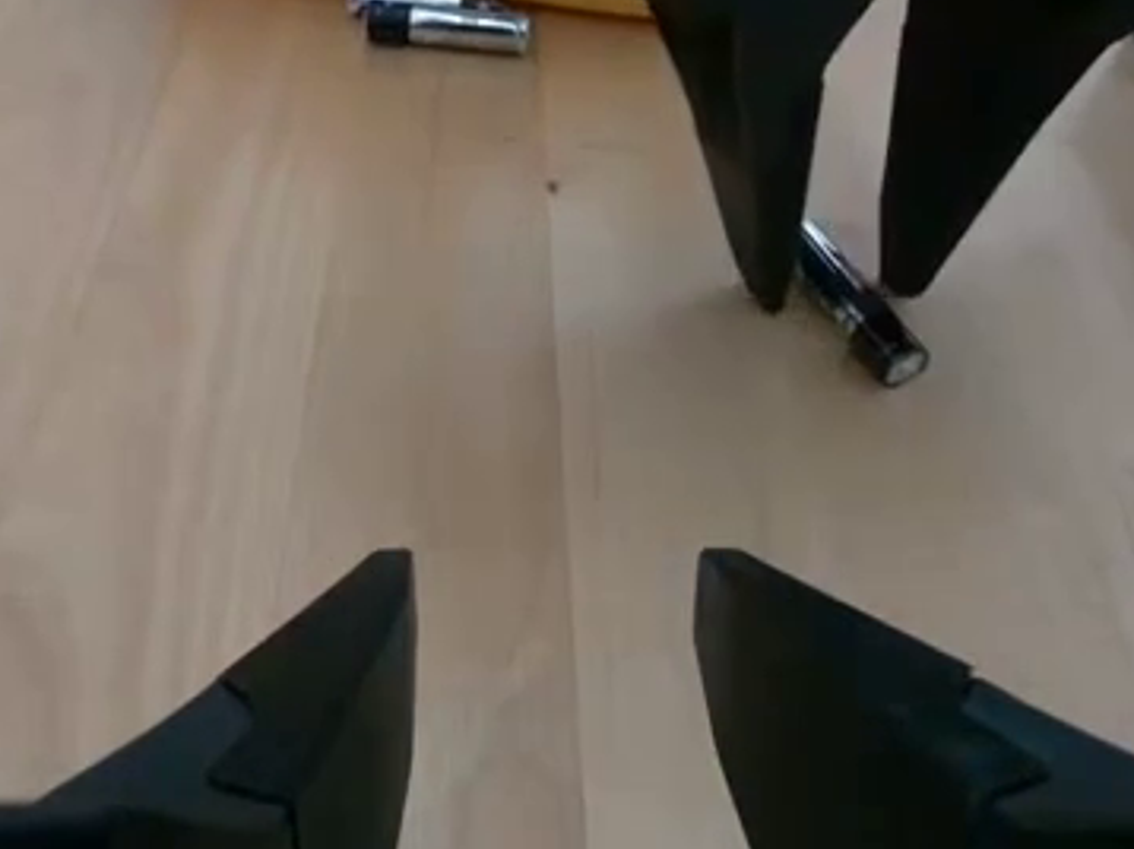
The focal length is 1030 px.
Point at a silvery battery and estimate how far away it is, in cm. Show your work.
Location: (407, 26)
Edges: (365, 23), (529, 33)
Apparent span = sqrt((529 - 365)^2 + (33 - 23)^2) = 164 px
Physical span ≈ 4.3 cm
Distance = focal length * physical span / apparent span = 1030 * 4.3 / 164 = 27.0 cm
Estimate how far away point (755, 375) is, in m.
0.200
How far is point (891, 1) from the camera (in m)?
0.313
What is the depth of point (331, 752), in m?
0.067
